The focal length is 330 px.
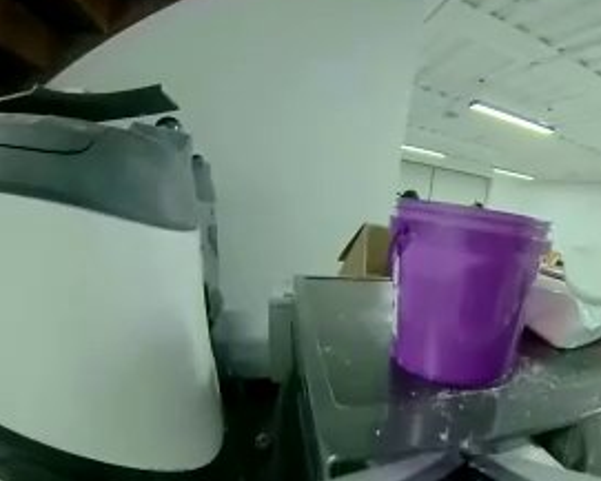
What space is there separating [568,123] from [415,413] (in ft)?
15.530

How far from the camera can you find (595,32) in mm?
1671

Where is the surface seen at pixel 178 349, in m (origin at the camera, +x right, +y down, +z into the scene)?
(-0.140, 0.114, 0.387)

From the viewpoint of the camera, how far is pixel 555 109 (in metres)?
3.096

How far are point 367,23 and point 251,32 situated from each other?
0.542m

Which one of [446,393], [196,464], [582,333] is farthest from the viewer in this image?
[196,464]

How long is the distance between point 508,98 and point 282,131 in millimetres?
3200

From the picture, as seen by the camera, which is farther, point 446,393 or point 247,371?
point 247,371

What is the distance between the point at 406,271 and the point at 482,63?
3461 millimetres

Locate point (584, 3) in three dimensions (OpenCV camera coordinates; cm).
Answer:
(163.4, -173.4, 148.4)

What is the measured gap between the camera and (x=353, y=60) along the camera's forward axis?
1.572m

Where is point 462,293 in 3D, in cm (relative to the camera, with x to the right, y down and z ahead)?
(13.0, 4.3, 25.3)

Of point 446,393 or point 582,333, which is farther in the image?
point 582,333

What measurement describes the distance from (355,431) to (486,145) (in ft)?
18.524

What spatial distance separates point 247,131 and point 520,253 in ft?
4.694

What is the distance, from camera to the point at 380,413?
0.759ft

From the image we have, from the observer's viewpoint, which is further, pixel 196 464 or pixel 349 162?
pixel 349 162

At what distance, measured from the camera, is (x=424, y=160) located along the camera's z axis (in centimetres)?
542.9

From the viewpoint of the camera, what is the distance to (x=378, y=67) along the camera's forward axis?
1.610m

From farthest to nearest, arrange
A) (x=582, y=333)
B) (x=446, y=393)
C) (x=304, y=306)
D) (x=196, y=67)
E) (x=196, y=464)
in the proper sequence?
(x=196, y=67) > (x=304, y=306) > (x=196, y=464) > (x=582, y=333) > (x=446, y=393)

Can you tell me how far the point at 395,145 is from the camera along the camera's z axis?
1.718m

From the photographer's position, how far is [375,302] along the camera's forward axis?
1.739ft

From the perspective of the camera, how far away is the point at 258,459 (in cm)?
121.5
